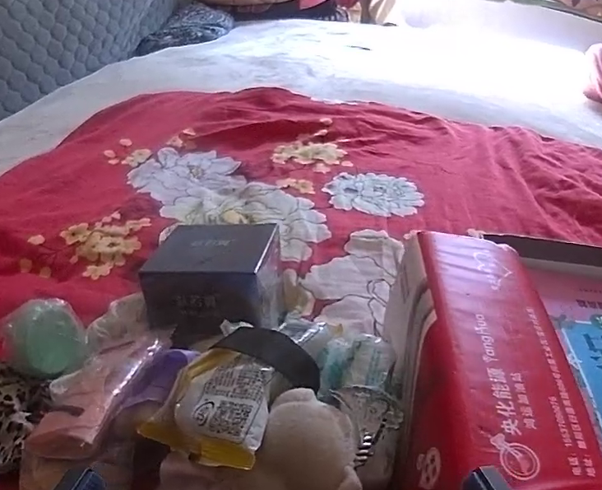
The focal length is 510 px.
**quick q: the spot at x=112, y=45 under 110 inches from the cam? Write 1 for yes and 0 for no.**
1

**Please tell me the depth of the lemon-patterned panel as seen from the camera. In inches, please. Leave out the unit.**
Not in view

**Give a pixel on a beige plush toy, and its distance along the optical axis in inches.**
x=304, y=455, 7.4 inches

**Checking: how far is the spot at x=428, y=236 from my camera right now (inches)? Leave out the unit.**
11.1

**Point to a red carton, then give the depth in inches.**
x=493, y=380, 7.4 inches

